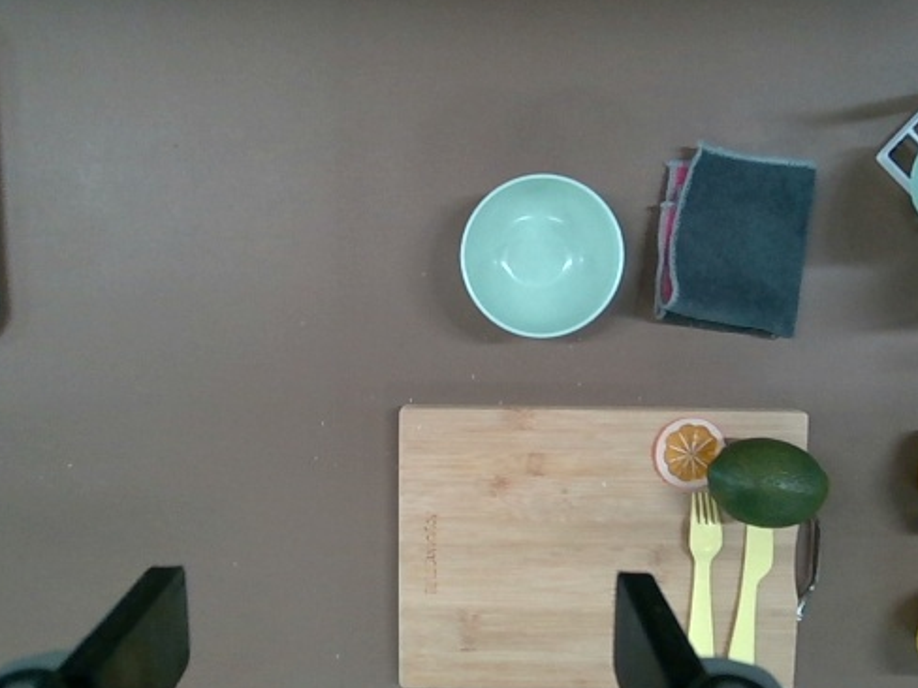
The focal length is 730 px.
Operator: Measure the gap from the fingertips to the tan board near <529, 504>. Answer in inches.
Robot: About 17.2 inches.
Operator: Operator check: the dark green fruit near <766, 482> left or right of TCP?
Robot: Right for the dark green fruit near <766, 482>.
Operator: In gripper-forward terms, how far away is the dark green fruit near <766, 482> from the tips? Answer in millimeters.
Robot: Something like 350 millimeters.
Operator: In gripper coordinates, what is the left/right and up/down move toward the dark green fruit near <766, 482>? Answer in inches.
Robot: You'd move 9.4 inches right and 3.8 inches down.
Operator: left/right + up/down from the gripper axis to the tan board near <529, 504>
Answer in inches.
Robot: Move 2.9 inches right and 5.3 inches down.
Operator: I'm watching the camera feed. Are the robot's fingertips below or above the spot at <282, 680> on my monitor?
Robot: In the image, the robot's fingertips are above the spot at <282, 680>.
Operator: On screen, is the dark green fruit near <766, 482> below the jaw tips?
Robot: No.
